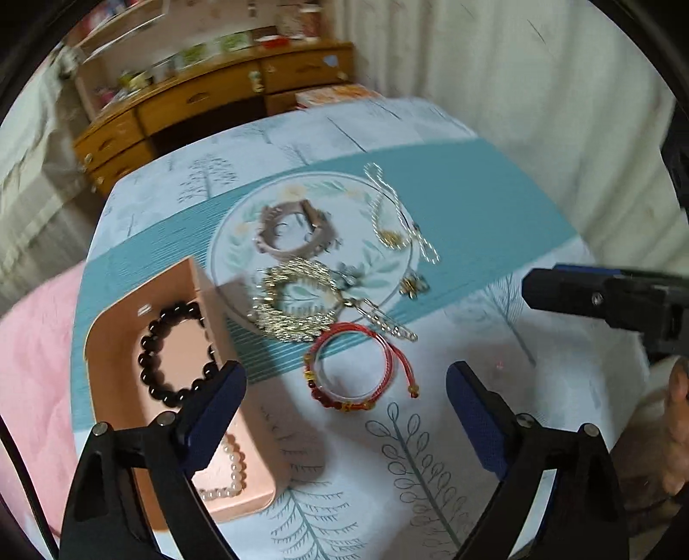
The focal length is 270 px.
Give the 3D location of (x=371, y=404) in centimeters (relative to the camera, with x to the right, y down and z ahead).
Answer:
(2.0, 7.7, 17.1)

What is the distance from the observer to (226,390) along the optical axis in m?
0.090

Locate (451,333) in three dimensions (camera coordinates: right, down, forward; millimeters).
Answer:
(86, 32, 195)

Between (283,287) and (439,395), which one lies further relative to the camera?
(283,287)

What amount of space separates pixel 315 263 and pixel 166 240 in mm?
185

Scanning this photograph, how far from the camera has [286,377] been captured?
18.1 cm

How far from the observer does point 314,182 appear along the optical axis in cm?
28.6

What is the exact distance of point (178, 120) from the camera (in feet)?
2.271

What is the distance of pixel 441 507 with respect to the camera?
0.426ft

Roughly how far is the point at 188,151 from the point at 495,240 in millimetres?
478

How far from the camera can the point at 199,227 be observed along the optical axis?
0.844 feet

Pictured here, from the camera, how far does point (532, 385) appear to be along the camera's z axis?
169mm

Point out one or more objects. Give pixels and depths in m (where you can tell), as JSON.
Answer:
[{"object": "bedspread", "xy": [495, 207], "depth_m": 0.268}, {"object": "white pearl bracelet", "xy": [235, 468]}, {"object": "gold chain bracelet", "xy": [297, 302]}, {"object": "watch", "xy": [293, 228], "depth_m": 0.250}, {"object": "pale bead necklace", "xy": [401, 216]}, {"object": "red cord bracelet", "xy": [353, 366]}]

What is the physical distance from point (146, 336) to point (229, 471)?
5.17 inches

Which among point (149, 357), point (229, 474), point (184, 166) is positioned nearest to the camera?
point (229, 474)

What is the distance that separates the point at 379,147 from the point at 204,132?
857 mm

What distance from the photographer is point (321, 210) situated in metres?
0.262

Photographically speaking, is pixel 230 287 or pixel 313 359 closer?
pixel 313 359
